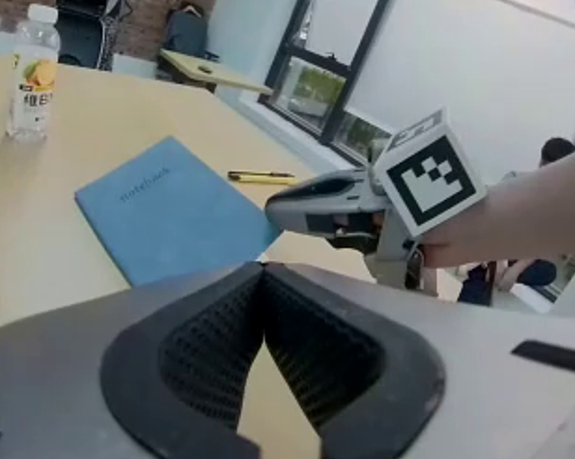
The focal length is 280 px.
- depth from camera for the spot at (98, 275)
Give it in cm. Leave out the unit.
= 24.8
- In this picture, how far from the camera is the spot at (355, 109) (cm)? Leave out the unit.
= 221.2
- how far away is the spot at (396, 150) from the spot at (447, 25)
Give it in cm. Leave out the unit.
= 223.3
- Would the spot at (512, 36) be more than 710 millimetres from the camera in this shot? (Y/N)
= Y
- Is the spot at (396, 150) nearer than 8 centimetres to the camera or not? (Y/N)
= N
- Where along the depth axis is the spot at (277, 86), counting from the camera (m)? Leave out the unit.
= 2.661
